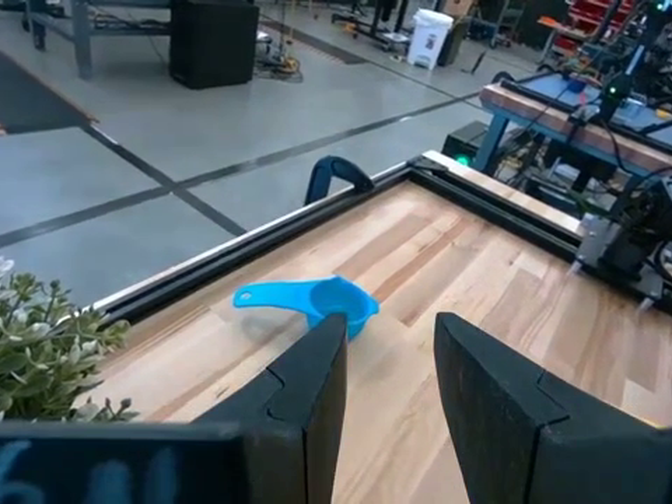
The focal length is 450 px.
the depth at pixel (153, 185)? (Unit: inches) 86.1
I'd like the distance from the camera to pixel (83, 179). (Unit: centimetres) 209.8
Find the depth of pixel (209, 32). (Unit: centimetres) 310.3
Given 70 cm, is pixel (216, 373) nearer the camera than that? Yes
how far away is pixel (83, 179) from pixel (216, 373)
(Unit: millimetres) 2046
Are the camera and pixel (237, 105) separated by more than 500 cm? No
